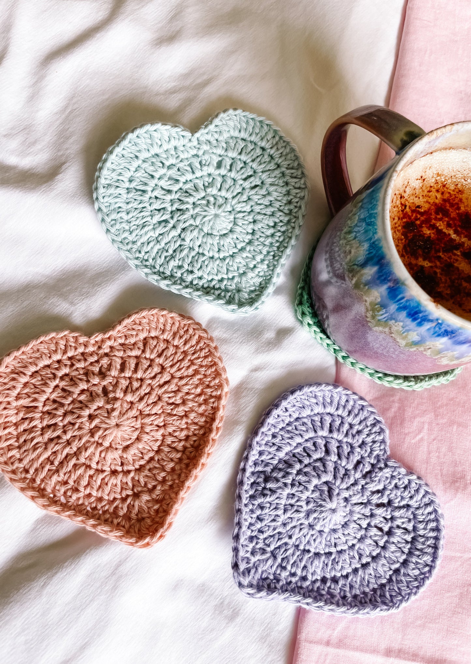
Measured across, the crochet heart coaster seen at x=332, y=509 comes to 5 inches.
The width of the mint green crochet heart coaster seen at x=205, y=206 is 4 inches.
Going straight from the mug handle seen at x=338, y=141 to the crochet heart coaster seen at x=332, y=509 covers 7 inches.
The camera depth at the mint green crochet heart coaster seen at x=205, y=206 is 13 inches.
The range from the camera to the crochet heart coaster seen at x=332, y=509 is 13 inches.
The distance between the lens and the mug handle seen at x=338, y=141 is 12 inches.
